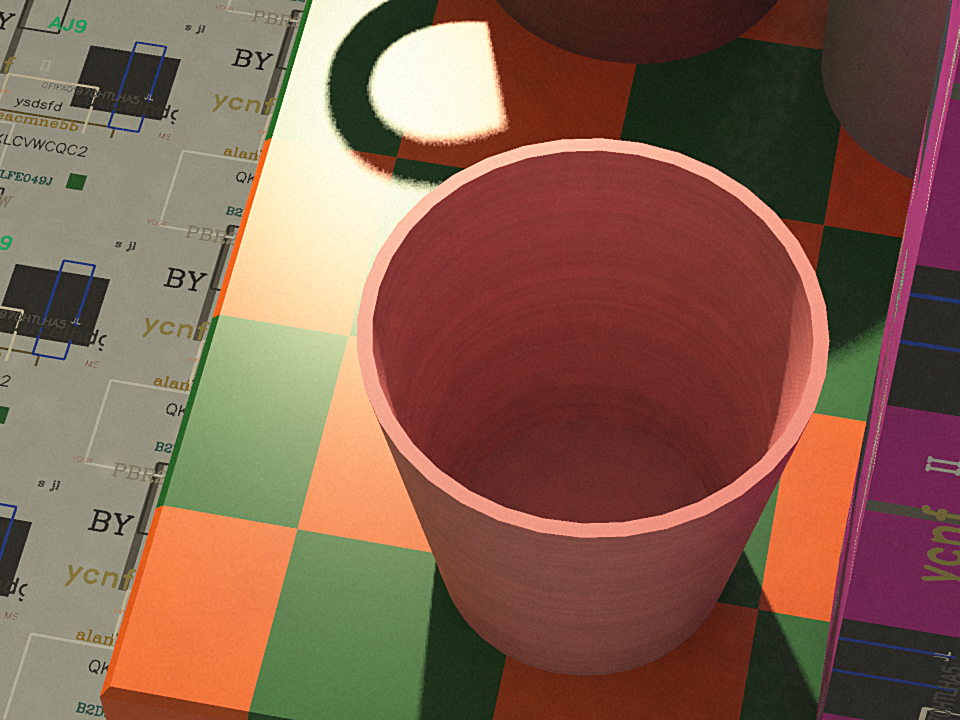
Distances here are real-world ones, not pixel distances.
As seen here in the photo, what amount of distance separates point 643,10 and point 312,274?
0.101 meters

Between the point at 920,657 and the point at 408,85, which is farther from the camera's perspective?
the point at 408,85

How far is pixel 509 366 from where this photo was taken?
2.079 feet

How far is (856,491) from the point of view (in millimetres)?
578

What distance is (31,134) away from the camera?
1773mm

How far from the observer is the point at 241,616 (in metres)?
0.634

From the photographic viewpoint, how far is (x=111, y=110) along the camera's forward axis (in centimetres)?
178.2

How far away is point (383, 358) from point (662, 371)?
0.082 metres

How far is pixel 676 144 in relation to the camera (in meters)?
0.698

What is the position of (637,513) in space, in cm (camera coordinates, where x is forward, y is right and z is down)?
(64.1, 3.4, 3.4)

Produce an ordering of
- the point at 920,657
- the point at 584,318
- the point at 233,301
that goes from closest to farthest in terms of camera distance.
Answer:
the point at 920,657
the point at 584,318
the point at 233,301

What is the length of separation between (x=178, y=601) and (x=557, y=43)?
0.566 feet

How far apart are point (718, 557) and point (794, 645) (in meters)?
0.056

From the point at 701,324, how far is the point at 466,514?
0.088 meters

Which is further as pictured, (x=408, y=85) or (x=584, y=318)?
(x=408, y=85)

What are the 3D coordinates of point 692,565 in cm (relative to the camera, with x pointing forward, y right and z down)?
(57.4, 4.2, 4.0)

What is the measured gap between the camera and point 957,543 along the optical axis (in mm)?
500

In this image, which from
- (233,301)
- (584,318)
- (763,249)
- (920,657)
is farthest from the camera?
(233,301)

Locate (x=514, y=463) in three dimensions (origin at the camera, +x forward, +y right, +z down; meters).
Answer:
(0.648, 0.008, 0.023)

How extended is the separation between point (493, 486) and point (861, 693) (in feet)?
0.390

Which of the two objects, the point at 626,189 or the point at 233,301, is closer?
the point at 626,189

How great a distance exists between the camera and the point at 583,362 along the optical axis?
2.097 feet

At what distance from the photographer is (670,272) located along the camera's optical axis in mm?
611
